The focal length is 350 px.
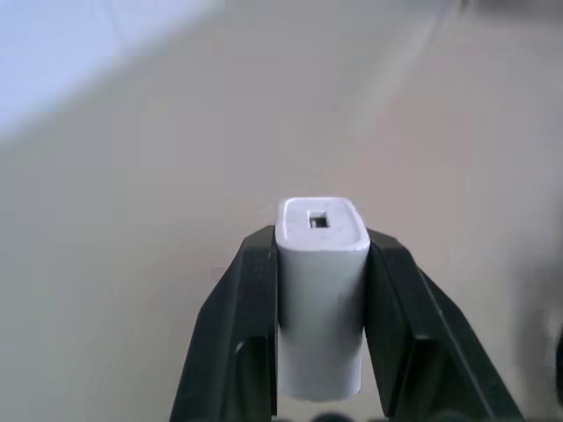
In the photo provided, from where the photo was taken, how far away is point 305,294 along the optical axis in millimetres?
79

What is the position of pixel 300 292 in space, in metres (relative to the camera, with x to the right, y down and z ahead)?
(0.004, 0.018, 0.079)

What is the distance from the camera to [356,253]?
76 millimetres

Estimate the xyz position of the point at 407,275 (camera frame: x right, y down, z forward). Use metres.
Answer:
(0.025, 0.013, 0.069)

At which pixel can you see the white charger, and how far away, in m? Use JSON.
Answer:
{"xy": [320, 291], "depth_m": 0.078}

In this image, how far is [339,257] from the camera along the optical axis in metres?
0.076

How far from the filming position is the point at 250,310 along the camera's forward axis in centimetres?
6.2

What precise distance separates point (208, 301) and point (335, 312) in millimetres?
30

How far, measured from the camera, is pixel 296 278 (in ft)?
0.254

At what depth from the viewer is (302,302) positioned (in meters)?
0.079

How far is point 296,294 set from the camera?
0.079 meters

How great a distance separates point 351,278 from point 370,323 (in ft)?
0.036

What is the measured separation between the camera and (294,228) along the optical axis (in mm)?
85

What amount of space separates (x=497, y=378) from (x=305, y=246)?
4.2 cm

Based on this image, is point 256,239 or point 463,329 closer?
point 463,329

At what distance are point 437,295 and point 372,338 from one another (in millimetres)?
19
